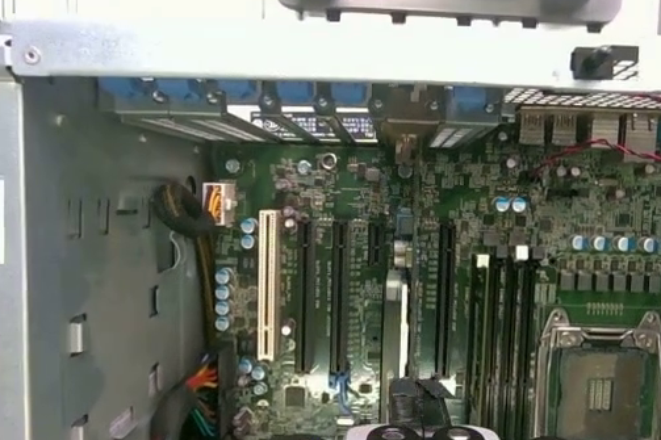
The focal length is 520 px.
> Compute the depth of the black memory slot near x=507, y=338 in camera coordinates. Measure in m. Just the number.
0.305
